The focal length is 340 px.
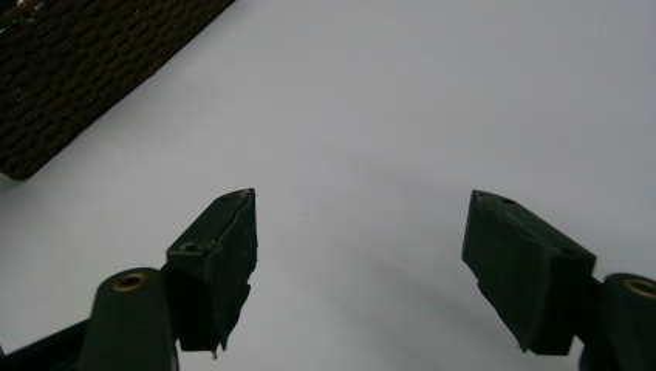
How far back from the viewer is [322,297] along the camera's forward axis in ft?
0.64

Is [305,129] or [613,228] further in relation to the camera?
[305,129]

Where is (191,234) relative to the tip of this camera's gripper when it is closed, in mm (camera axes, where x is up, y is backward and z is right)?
(-4, 37, -39)

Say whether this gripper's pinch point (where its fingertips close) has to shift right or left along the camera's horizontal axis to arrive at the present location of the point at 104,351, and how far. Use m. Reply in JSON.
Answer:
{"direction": "left", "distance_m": 0.042}

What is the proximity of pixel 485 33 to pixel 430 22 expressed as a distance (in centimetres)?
5.2

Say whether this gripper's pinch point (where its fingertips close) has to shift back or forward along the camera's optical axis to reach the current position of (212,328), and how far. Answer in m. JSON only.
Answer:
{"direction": "back", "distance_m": 0.042}

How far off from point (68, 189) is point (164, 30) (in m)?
0.22

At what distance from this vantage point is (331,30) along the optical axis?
1.154ft

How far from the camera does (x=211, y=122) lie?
0.33 m

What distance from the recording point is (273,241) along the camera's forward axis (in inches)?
8.93

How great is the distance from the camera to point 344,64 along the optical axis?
312mm

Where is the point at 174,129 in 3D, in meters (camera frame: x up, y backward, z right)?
(0.058, -0.344, -0.158)

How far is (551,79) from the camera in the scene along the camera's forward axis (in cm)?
22.6

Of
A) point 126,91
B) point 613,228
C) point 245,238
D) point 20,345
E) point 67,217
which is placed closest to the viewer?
point 245,238

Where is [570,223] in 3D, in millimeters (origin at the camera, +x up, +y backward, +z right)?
(-20, -172, 125)

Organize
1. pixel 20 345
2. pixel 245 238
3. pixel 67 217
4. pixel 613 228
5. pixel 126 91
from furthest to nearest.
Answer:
1. pixel 126 91
2. pixel 67 217
3. pixel 20 345
4. pixel 613 228
5. pixel 245 238

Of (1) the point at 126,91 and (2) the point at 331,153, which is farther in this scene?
(1) the point at 126,91

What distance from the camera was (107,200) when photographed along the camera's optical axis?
1.028 feet

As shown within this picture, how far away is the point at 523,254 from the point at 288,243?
0.542 feet

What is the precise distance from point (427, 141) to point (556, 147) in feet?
0.24

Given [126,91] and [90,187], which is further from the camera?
[126,91]

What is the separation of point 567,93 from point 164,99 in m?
0.38

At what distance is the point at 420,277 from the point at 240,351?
11.0 centimetres

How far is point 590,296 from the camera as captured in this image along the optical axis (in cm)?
6.6

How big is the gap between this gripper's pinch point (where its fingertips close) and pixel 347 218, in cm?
10.6

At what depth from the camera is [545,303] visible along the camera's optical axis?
6.7 centimetres

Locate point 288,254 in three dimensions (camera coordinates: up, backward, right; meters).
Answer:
(-0.044, -0.217, -0.025)
